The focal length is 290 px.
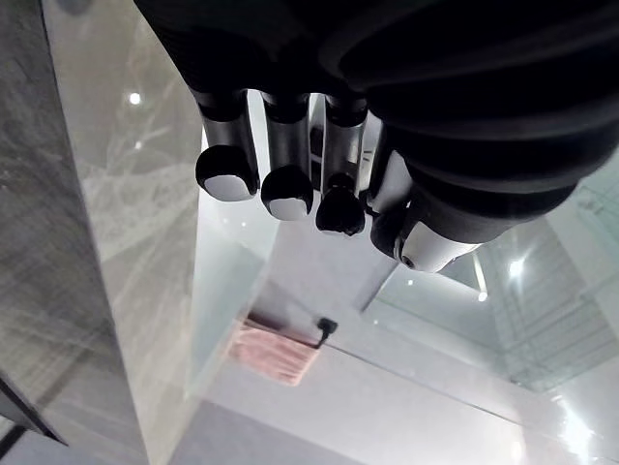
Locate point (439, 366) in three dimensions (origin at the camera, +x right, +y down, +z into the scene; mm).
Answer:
(358, 370, 868)

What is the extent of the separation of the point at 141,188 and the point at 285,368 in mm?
961

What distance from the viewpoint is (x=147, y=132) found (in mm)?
111

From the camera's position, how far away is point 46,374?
237 millimetres

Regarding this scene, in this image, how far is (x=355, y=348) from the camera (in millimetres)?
909

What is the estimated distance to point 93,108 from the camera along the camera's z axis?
0.09 m

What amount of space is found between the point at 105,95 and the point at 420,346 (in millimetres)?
901

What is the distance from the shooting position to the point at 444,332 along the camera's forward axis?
0.79 m

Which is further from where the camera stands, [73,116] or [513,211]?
[73,116]

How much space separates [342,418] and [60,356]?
1221mm

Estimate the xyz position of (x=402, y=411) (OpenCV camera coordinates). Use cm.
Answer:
(30.0, 60.4, 104.5)

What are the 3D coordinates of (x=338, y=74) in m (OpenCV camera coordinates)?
(0.004, -0.036, 0.062)

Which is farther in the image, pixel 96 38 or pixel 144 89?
pixel 144 89

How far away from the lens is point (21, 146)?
9.1 cm

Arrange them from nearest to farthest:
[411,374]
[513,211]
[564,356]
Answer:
1. [513,211]
2. [564,356]
3. [411,374]

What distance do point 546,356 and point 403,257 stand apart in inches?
35.55

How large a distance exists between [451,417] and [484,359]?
32.2cm

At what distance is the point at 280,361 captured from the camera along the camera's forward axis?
965mm

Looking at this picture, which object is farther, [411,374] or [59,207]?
[411,374]

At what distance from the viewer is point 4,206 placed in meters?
0.11

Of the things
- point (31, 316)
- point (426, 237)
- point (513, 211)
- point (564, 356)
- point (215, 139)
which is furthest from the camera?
point (564, 356)

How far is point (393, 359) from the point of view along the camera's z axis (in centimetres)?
89.8

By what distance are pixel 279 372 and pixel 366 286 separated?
1.583 feet
